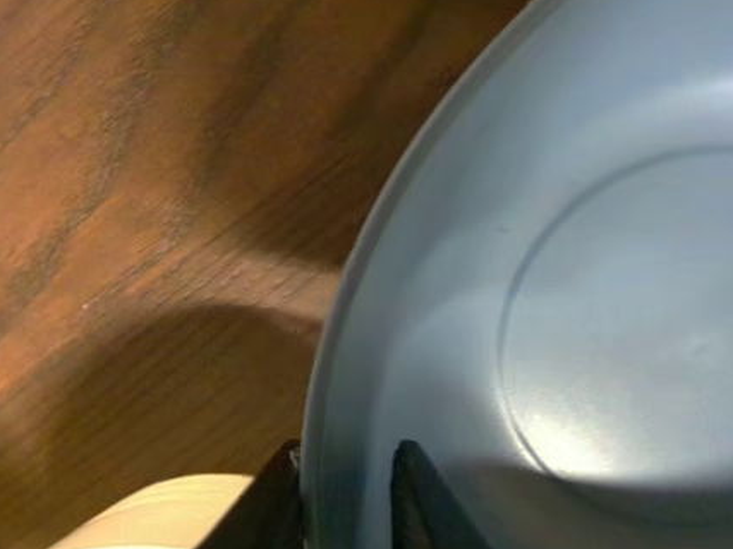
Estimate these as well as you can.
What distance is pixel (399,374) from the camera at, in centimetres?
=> 10.3 cm
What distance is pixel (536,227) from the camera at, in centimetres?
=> 11.1 cm
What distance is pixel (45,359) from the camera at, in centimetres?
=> 14.3 cm
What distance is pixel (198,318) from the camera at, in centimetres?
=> 13.8 cm
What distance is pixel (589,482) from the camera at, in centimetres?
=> 12.3 cm
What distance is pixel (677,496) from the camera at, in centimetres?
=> 12.4 cm
